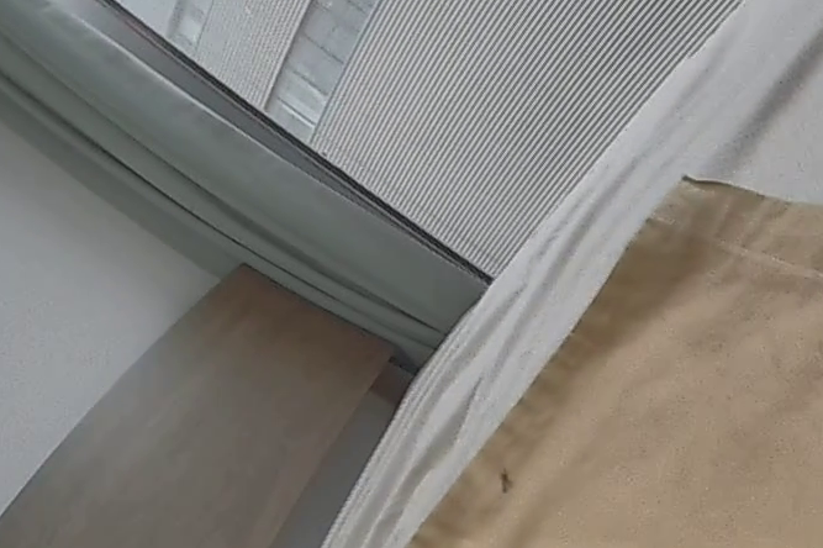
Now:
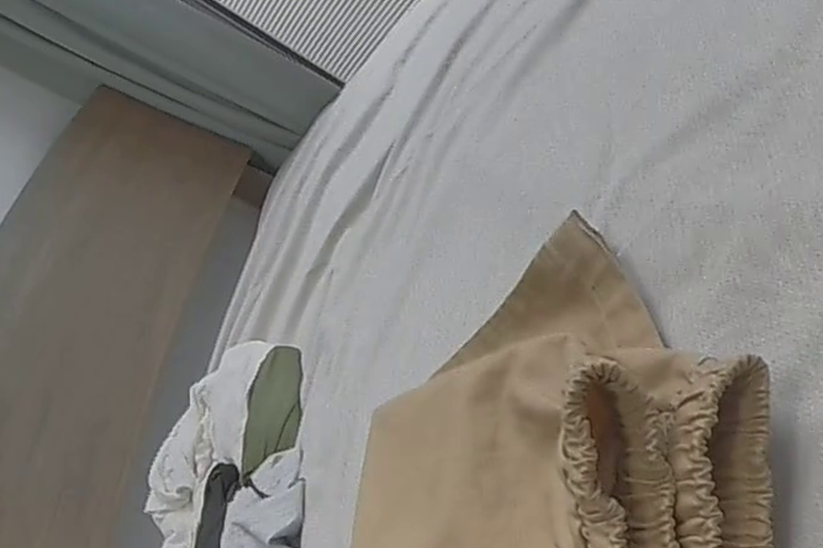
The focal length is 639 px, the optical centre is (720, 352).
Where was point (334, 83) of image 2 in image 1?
[490, 274]
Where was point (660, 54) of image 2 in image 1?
out of view
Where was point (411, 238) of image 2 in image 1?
hidden
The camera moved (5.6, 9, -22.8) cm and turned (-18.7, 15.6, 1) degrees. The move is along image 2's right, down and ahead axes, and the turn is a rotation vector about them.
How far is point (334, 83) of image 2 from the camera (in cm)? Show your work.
Same point in image 1: (490, 274)
Lens distortion: too large to triangulate
Estimated depth ~ 120.9 cm
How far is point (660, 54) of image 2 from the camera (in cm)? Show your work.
Same point in image 1: out of view, so can't triangulate
Estimated depth ~ 34.6 cm
